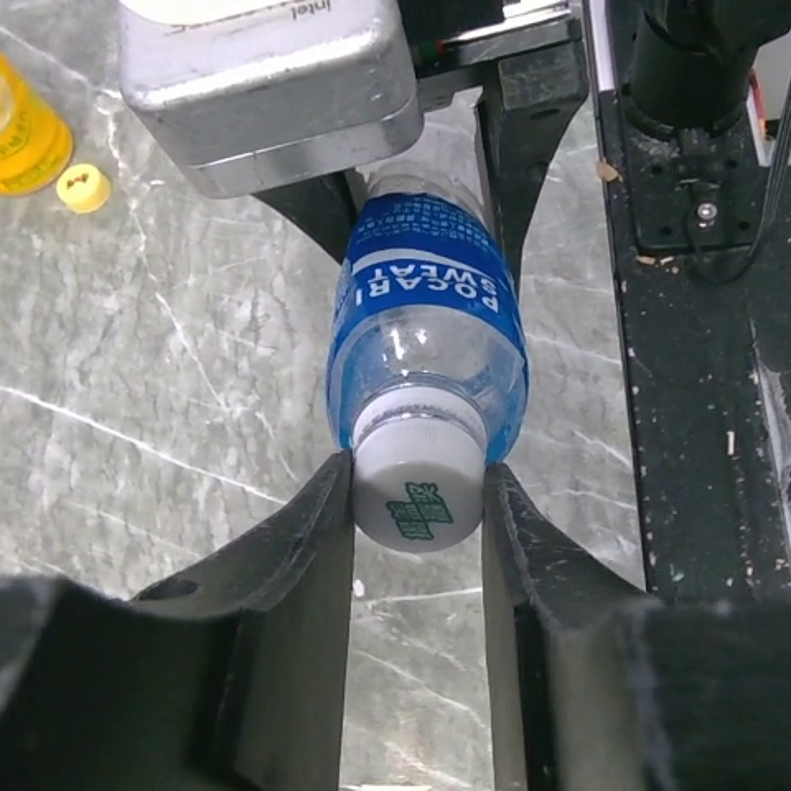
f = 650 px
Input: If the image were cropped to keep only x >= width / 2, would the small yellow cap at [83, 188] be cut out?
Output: Yes.
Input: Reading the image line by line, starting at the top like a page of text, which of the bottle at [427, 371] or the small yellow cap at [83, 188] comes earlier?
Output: The small yellow cap.
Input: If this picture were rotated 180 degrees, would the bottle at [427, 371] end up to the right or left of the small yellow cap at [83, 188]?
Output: Left.
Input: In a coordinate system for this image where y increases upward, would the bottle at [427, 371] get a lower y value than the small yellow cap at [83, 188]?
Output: Yes.
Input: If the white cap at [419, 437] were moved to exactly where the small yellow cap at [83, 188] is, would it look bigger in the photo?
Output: No.
